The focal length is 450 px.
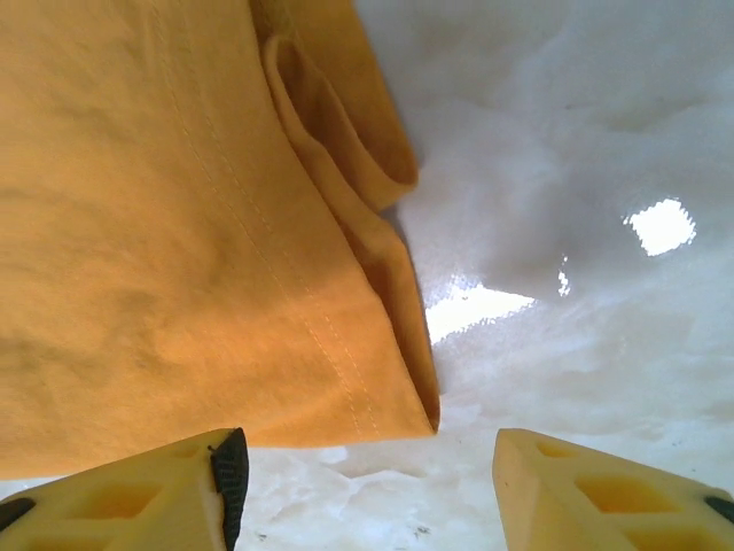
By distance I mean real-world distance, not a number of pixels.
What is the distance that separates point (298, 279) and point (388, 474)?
0.082 metres

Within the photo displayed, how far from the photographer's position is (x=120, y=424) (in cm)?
17.0

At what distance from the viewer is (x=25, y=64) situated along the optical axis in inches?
4.77

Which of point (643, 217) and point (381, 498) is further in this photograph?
point (381, 498)

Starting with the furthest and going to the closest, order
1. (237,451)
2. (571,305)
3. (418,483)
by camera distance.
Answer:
(418,483), (571,305), (237,451)

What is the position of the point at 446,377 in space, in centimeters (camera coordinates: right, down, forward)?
(2.4, 3.0, 13.9)

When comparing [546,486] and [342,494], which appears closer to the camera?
[546,486]

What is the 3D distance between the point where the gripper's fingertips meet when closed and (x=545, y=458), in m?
0.035

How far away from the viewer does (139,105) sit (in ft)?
0.393

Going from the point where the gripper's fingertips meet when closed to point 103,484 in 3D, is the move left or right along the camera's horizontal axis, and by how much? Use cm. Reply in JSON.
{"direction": "left", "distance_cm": 4.2}

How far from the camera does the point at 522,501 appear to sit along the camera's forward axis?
0.253 feet

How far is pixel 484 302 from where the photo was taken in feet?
0.411

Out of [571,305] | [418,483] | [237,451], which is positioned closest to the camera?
[237,451]

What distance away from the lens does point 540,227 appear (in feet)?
0.371

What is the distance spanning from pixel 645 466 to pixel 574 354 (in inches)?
2.25

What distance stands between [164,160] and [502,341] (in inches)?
4.26

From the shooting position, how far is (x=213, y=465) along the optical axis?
77 millimetres

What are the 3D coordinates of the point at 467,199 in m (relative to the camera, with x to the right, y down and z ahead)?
(0.025, -0.020, 0.114)

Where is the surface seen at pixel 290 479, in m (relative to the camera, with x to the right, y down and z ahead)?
(-0.030, 0.077, 0.174)

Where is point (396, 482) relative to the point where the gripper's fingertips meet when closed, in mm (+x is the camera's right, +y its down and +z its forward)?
(10, 38, 71)

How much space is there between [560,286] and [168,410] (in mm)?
138

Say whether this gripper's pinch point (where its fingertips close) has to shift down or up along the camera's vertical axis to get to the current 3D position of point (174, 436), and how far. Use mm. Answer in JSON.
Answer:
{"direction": "down", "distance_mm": 23}

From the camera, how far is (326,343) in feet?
0.456

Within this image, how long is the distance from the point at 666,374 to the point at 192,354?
144 millimetres

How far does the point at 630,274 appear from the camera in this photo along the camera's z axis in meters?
0.114

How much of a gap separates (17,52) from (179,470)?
122 mm
